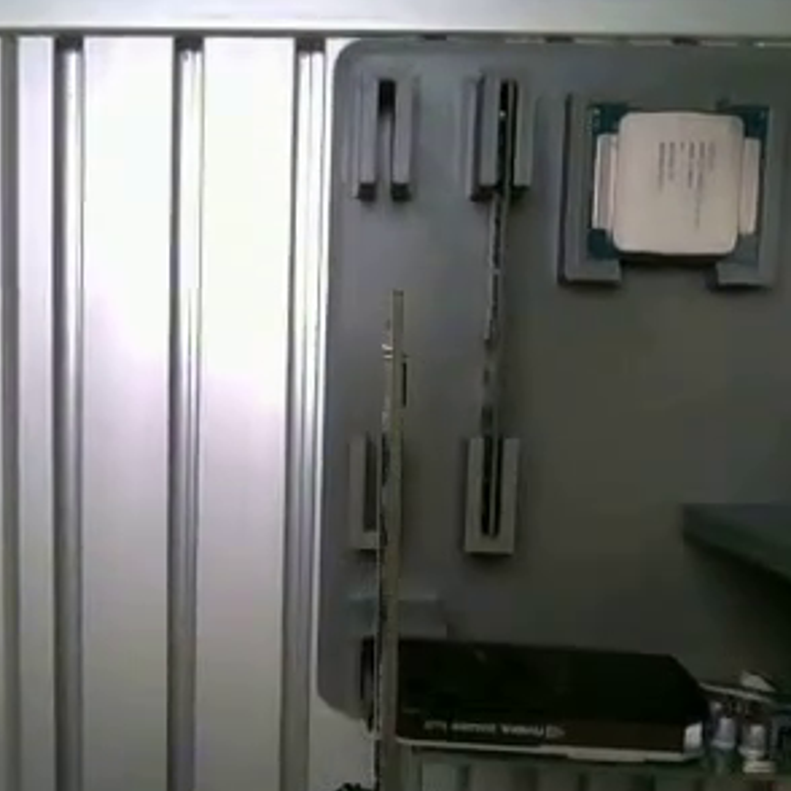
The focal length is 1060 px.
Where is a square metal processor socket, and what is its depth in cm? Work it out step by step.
Location: (676, 173)
Opposite edges: (599, 178), (754, 189)
Size in pixels = sqrt((754 - 599)^2 + (189 - 178)^2) = 155 px
True size: about 4.7 cm
Distance from the camera = focal length * true size / size in pixels = 1060 * 4.7 / 155 = 32.1 cm
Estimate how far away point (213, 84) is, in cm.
34.3
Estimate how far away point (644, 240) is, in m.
0.32
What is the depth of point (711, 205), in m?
0.32
